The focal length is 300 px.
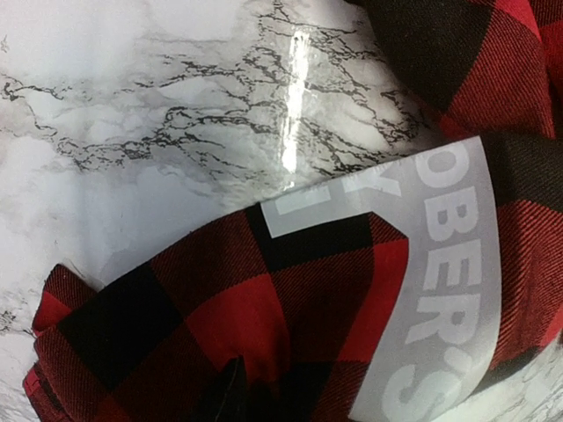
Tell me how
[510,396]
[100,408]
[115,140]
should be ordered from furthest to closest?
[510,396] > [115,140] > [100,408]

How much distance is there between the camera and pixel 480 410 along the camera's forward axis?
0.540ft

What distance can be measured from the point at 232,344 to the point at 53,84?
10.5 centimetres

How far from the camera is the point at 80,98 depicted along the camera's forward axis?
0.249 feet

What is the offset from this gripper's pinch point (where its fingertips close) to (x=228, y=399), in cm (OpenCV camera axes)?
(-1.7, -0.5, -2.6)

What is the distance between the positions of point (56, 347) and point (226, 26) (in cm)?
11.5

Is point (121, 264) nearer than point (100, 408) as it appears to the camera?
No

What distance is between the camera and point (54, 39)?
6.8 cm

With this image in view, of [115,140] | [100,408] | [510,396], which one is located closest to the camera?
[100,408]

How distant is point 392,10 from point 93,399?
143 millimetres

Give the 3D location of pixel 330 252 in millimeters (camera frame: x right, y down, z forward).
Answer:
(13, 10, 85)

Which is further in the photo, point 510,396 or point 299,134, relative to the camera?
point 510,396

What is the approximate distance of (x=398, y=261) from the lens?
0.255 feet

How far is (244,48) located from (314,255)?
6.7cm

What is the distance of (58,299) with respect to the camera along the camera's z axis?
83 mm

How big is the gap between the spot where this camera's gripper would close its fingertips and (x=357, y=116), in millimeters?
89

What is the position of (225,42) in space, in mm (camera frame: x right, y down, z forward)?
(-19, -54, 80)

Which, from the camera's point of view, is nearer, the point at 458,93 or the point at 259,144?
the point at 458,93

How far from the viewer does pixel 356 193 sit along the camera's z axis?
90 mm

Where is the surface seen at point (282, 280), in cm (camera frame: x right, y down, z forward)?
(-0.1, 1.9, 8.6)

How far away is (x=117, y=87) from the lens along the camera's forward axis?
3.07 inches

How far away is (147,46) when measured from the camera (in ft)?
0.250

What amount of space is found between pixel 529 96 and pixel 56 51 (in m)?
0.150

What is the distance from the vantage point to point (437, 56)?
6.8 centimetres

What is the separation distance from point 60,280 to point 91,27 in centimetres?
9.0

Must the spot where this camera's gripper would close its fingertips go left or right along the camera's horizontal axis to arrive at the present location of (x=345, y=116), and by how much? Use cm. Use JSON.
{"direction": "right", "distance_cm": 1.8}

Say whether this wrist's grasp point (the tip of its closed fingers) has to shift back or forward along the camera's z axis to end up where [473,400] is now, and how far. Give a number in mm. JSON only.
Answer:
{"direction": "forward", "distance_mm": 63}
